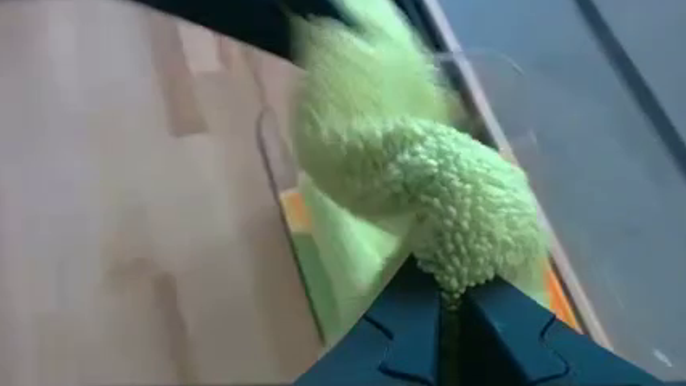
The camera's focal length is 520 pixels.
- Depth to pixel x=450, y=171, please. Tell me briefly.
- Roughly 90 mm from the viewpoint.
- Depth to pixel x=619, y=238, please. Tell me briefly.
- Roughly 1356 mm from the viewpoint.
- Depth to pixel x=426, y=143, please. Tell me briefly.
- Roughly 95 mm from the viewpoint.
